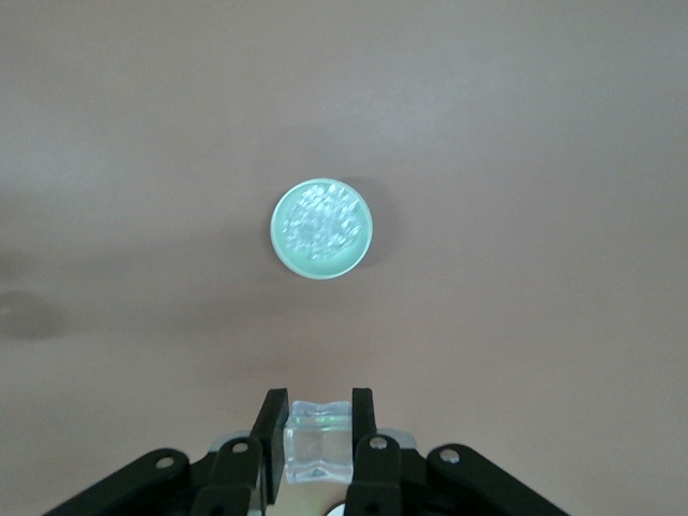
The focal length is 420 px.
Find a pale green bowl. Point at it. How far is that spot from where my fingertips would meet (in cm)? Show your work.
Where the fingertips would meet: at (319, 411), depth: about 16.4 cm
Pale green bowl: at (326, 268), depth: about 58.0 cm
Forward = object depth - fingertip depth = 58.0 - 16.4 = 41.6 cm
Right of the fingertips: about -1.7 cm
Down from the fingertips: about -4.8 cm
Distance = sqrt(forward^2 + right^2 + down^2) = sqrt(41.6^2 + (-1.7)^2 + (-4.8)^2) = 41.9 cm
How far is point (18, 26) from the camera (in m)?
0.55
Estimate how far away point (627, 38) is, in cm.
54.7
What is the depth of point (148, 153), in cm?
58.2
